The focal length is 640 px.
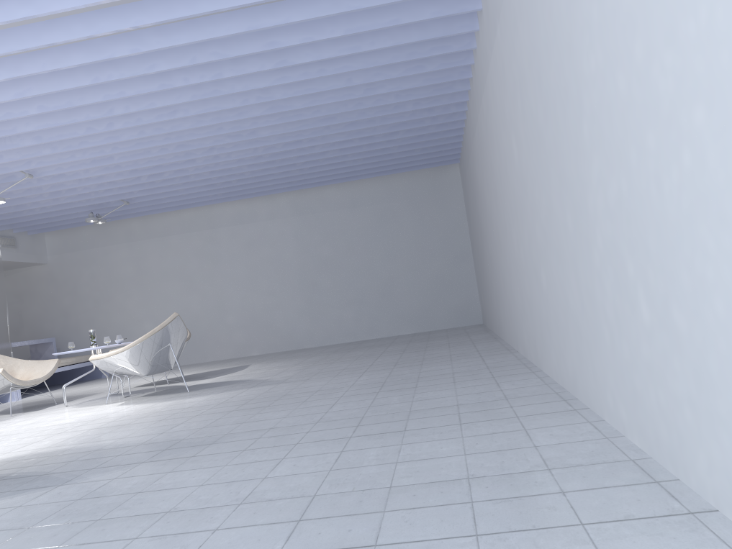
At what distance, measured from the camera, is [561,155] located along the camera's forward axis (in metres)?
2.59

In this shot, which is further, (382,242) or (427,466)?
(382,242)

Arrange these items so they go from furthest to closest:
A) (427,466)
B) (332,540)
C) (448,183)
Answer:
(448,183) → (427,466) → (332,540)

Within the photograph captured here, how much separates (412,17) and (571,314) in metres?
2.55

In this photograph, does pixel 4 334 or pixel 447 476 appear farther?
pixel 4 334

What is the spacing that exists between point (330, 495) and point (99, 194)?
24.1ft

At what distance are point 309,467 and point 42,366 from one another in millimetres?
5415

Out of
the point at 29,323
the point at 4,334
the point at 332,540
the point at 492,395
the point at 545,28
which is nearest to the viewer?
the point at 332,540

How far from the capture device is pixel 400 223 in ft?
33.1

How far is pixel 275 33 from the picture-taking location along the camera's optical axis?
14.8ft

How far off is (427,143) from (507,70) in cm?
459

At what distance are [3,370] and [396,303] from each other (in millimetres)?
5628

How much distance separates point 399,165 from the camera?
9.30 meters

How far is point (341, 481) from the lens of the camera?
86.5 inches

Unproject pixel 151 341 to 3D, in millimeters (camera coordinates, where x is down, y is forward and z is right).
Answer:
(613, 5844, -1963)

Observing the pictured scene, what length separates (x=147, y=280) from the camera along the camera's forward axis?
34.6 feet

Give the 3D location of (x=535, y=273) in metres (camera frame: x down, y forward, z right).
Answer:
(0.00, 3.76, 1.00)

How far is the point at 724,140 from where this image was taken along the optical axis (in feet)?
3.89

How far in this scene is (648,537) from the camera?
1.40 metres

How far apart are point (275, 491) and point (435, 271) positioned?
7.98 metres

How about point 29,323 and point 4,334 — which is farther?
point 29,323

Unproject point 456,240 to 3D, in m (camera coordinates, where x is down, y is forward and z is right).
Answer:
(-0.53, 9.96, 1.42)

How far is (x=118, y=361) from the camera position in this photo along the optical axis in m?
5.81
